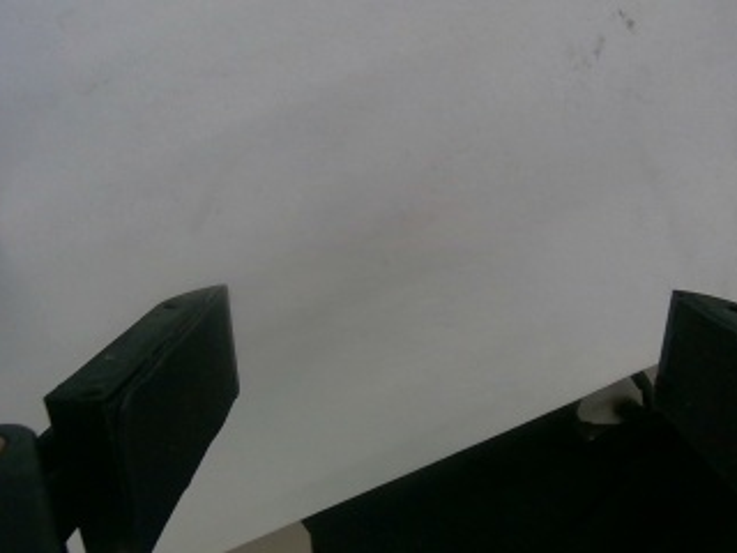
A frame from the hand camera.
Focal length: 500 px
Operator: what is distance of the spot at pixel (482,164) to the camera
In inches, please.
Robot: roughly 6.8in
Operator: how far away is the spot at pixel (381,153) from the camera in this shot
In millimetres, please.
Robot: roughly 172mm
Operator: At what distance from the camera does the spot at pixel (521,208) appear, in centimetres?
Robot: roughly 17.7cm
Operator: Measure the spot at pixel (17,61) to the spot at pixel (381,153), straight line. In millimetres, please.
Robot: roughly 119mm
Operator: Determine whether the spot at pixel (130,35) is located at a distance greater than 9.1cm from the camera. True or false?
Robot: true
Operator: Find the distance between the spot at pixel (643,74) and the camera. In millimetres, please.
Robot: roughly 171mm
